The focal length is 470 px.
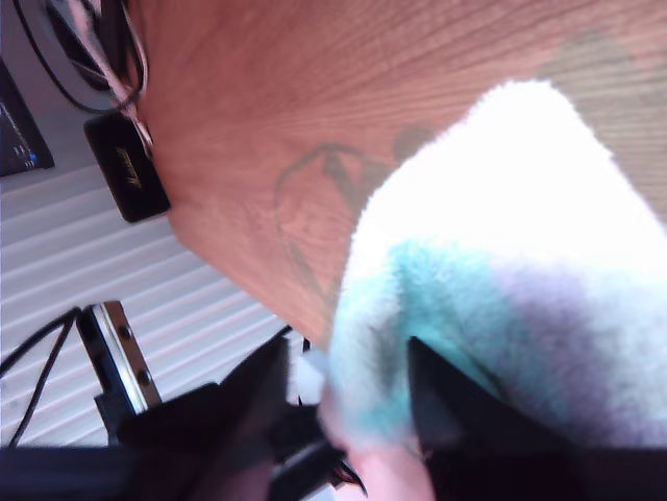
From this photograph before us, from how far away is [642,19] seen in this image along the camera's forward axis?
0.286 ft

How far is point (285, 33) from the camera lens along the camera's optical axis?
8.21 inches

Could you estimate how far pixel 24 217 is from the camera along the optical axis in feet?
2.56

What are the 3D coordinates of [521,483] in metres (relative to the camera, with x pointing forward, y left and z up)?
(0.067, -0.026, -0.033)

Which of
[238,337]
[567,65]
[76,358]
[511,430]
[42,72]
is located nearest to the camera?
[511,430]

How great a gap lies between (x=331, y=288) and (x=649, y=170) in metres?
0.21

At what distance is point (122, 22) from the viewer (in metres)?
0.47

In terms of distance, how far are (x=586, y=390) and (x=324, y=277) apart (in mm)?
209

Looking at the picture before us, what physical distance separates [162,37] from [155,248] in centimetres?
54.6

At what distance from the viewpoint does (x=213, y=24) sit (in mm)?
278

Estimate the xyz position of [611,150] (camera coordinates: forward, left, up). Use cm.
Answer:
(10.2, -5.8, 2.2)

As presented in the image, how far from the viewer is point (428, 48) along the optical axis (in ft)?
0.45

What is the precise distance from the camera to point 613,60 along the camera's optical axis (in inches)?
3.73

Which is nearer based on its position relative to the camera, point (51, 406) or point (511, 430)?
point (511, 430)

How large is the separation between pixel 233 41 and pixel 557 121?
213 mm

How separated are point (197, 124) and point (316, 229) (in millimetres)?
194

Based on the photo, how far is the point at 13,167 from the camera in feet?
2.21

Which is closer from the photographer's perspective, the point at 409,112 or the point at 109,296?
the point at 409,112

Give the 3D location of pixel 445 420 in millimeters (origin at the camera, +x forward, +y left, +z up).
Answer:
(97, -21, -34)

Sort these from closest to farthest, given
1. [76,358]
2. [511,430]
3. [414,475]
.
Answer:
[511,430]
[414,475]
[76,358]

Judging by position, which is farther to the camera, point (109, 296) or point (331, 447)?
point (109, 296)

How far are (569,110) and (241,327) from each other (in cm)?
92.3

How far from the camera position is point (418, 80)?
14.7 centimetres
